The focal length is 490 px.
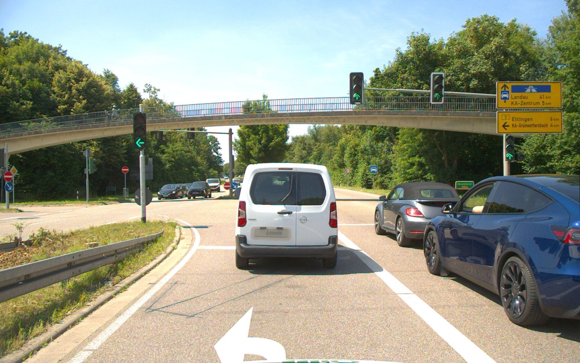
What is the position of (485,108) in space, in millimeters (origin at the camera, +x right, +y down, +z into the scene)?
(14138, -4931, 36210)

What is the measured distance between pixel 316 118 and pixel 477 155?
23.1 meters

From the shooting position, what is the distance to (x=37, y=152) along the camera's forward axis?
160 ft

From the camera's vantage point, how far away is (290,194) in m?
7.94

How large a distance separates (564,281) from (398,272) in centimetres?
364

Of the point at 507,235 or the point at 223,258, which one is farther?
the point at 223,258

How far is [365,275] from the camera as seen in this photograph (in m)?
7.99

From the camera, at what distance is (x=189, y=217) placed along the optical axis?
2039 centimetres

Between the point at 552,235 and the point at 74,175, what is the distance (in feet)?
181

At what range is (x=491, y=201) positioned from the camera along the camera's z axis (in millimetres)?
6416

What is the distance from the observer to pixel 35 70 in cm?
5689

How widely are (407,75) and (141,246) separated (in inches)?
1276

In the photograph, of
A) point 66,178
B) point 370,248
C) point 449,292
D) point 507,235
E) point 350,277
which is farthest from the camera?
point 66,178

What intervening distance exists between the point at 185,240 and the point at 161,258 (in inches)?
128

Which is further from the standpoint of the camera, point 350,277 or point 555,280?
point 350,277

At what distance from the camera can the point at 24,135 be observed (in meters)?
42.9

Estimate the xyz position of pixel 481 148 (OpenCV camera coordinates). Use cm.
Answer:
(1862, -281, 4866)

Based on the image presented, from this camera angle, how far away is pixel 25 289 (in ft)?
16.6

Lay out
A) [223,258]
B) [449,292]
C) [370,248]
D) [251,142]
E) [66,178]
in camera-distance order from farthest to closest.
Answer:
[66,178] > [251,142] > [370,248] > [223,258] > [449,292]

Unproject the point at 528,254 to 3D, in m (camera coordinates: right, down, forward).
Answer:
(2.44, 0.76, 5.11)

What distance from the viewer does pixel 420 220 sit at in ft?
36.5

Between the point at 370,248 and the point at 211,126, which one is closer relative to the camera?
the point at 370,248

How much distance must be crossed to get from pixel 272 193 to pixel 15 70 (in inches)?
2252
